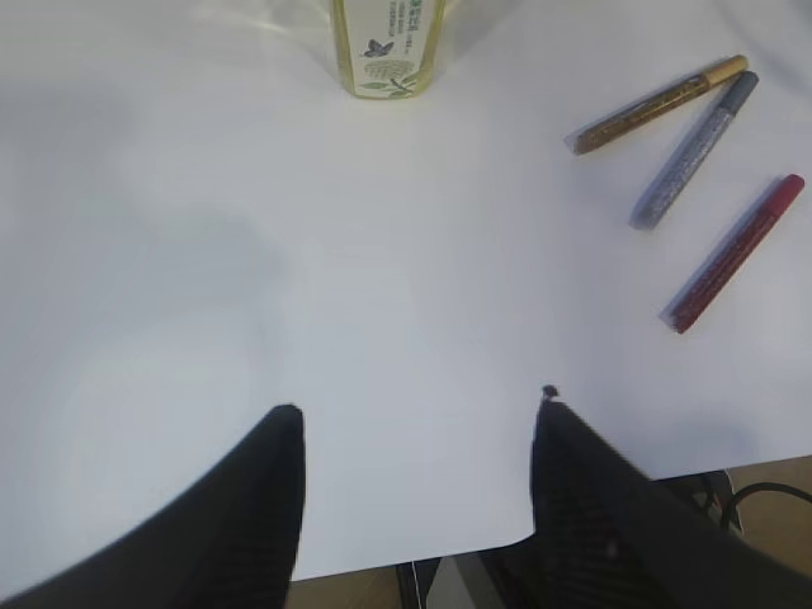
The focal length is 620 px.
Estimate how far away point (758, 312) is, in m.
0.41
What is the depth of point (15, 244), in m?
0.39
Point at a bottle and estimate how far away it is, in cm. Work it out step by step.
Pixel: (385, 37)
Endpoints: (336, 49), (435, 49)
Size in the image = 435 - 336 = 99 px
Actual size ~ 5.6 cm
Depth = focal length * actual size / size in the image = 620 * 5.6 / 99 = 35.1 cm
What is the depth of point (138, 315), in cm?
38.8
